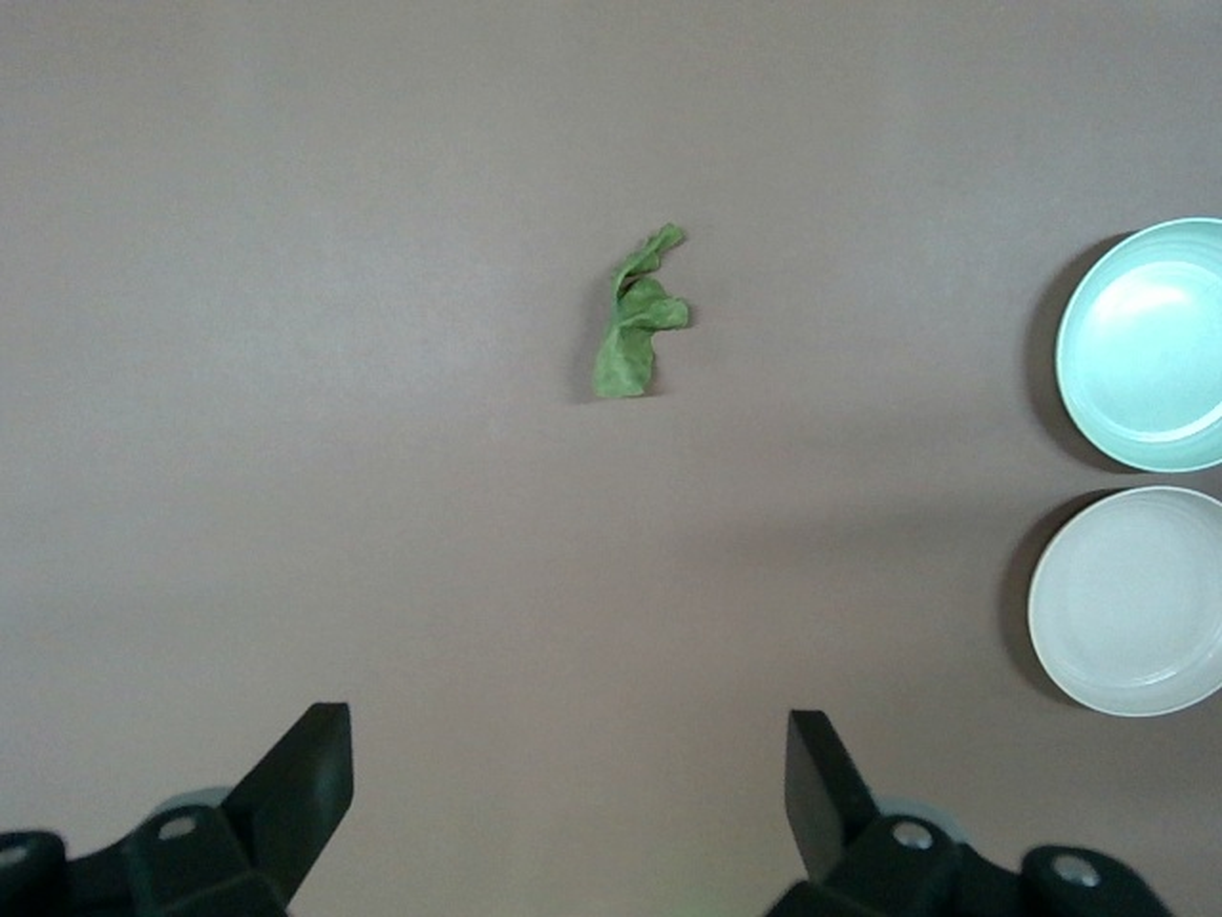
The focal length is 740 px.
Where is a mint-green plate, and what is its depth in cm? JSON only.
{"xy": [1138, 342], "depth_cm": 59.3}
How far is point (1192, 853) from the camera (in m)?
0.67
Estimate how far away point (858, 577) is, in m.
0.63
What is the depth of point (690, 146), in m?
0.58
